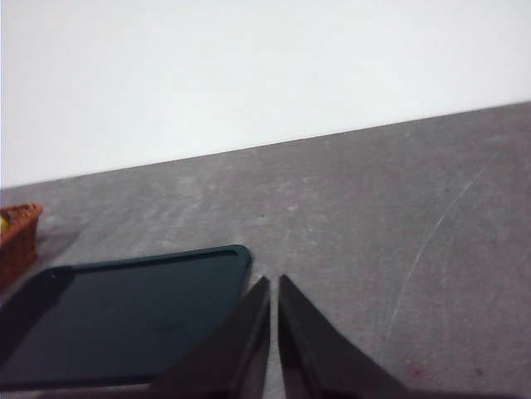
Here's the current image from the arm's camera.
What side-to-side motion aligns the claw with the dark tray seen at <108, 323> in cm?
15.2 to the left
Is the dark tray seen at <108, 323> still farther away than 40 centimetres along the line the tool tip is pointing? Answer yes or no.
No.
Find the gripper-frame vertical offset from the pointing axis to the dark tray seen at <108, 323>. In cm, please.
16.1 down
